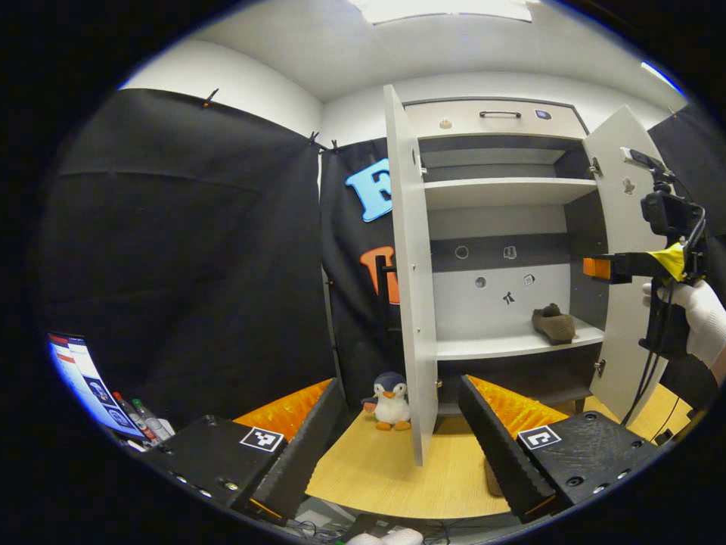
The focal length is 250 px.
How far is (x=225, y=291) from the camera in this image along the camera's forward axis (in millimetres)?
752

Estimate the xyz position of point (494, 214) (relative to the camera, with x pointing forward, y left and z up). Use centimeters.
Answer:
(67.3, -41.7, 21.7)

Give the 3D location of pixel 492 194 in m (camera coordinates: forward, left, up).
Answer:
(0.542, -0.334, 0.239)

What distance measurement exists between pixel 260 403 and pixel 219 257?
24.99 inches

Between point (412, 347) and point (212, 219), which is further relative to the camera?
point (212, 219)

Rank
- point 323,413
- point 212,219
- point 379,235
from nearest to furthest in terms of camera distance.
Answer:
point 323,413
point 212,219
point 379,235

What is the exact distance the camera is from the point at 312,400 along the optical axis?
11.7 centimetres

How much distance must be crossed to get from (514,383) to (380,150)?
4.141 feet

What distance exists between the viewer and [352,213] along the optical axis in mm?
1125

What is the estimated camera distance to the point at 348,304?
3.721ft

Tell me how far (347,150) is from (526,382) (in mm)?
1394

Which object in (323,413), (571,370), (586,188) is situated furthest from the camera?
(571,370)

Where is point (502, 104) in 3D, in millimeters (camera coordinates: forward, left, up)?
(418, -341, 526)

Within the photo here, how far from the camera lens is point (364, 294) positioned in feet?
3.685

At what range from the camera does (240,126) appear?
732 millimetres

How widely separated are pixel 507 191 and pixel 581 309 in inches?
18.48

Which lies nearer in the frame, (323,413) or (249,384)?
(323,413)

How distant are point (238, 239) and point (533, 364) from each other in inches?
45.28

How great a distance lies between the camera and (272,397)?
0.823 m

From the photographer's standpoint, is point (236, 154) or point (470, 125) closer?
point (470, 125)

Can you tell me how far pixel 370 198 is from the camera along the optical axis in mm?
1107

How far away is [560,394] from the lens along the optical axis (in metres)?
0.403

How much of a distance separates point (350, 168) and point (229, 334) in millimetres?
1013
